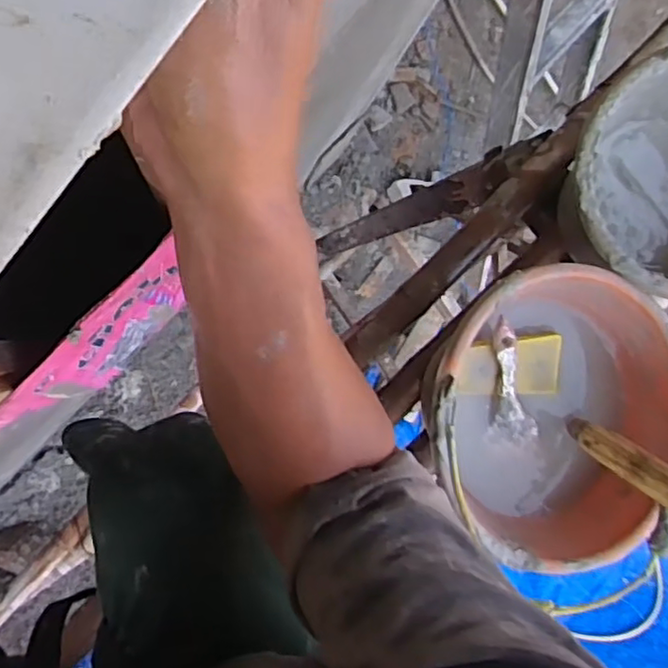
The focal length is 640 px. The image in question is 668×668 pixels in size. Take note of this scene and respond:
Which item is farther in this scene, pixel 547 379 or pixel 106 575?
pixel 547 379

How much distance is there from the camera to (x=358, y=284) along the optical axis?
2.491 metres

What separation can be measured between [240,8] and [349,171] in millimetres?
2267

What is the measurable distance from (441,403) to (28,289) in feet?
2.757

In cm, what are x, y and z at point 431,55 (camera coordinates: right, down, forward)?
(37.9, -108.0, 247.7)

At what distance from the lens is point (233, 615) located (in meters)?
0.398

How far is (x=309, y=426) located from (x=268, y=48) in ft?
0.577

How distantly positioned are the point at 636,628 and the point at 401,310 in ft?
6.793

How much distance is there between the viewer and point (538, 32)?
1221 mm

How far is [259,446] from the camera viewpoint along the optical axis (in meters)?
0.317

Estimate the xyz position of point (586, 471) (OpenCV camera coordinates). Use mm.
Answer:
(267, 146, 681)

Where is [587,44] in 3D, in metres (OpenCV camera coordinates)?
(0.612, -0.699, 1.546)

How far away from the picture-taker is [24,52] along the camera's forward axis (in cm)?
13.0

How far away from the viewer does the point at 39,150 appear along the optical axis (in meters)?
0.128

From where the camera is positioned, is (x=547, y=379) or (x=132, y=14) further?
(x=547, y=379)

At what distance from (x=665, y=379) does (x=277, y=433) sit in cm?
46.9

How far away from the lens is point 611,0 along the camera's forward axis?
4.627 feet

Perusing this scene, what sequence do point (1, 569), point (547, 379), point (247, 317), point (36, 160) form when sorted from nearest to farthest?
point (36, 160)
point (247, 317)
point (547, 379)
point (1, 569)

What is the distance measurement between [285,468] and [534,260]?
0.588 meters

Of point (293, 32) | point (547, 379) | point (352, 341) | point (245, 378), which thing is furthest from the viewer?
point (352, 341)

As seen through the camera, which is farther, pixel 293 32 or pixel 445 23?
pixel 445 23

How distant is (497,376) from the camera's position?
2.164 ft

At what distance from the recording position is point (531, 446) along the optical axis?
26.69 inches
